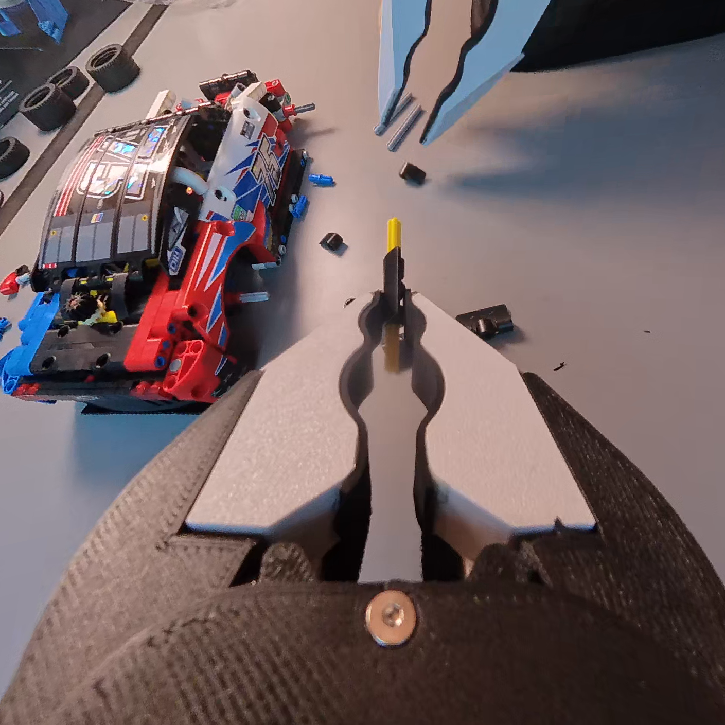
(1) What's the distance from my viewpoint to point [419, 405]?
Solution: 184 millimeters.
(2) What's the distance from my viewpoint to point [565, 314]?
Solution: 177 millimeters.
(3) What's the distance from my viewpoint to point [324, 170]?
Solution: 269 millimeters.
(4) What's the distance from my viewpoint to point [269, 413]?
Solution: 87 millimeters.
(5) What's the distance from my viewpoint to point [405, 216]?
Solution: 230 millimeters.
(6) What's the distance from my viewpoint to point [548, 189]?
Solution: 205 millimeters.
